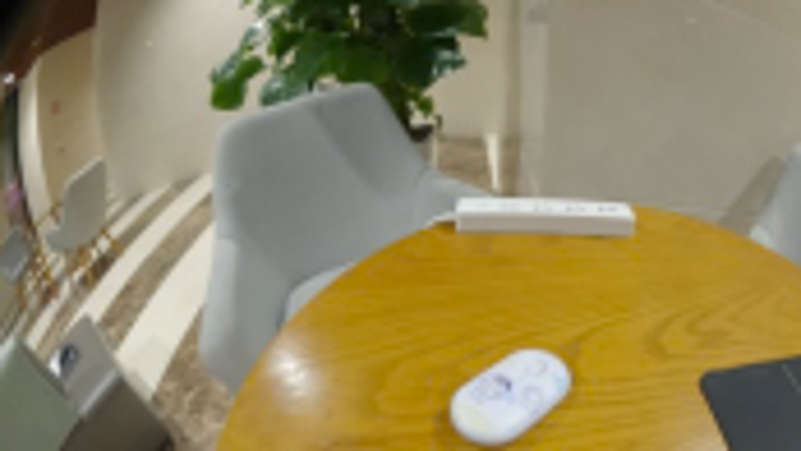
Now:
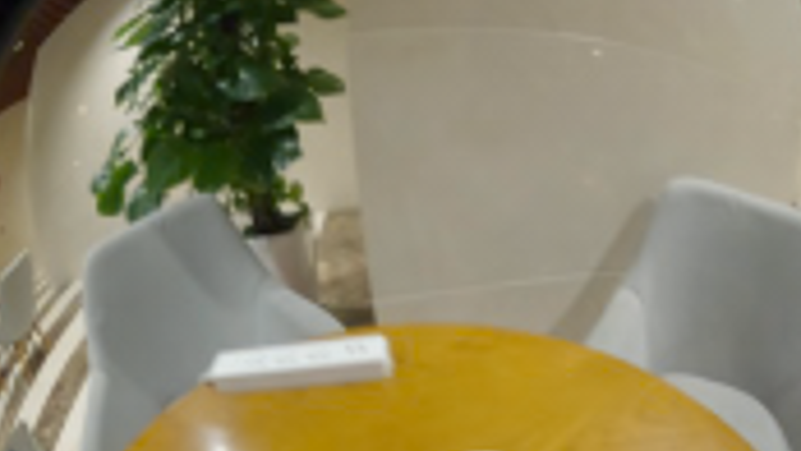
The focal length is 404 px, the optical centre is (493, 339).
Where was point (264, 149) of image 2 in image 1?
[422, 55]
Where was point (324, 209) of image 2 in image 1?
hidden
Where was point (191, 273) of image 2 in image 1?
[346, 155]
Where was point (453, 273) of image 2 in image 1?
[613, 188]
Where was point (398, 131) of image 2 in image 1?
[588, 54]
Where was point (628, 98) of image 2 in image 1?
[768, 71]
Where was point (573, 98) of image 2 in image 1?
[728, 60]
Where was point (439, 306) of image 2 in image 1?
hidden
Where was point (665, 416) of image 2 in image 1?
out of view
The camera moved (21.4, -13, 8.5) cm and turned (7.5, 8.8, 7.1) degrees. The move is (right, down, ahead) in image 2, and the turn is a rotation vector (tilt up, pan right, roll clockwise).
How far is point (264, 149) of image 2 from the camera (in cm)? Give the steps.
In image 1: (422, 55)
Lens distortion: too large to triangulate
Depth by eye ≈ 100.2 cm
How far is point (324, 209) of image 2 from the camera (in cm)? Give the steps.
In image 1: hidden, so can't triangulate
Depth by eye ≈ 317.0 cm
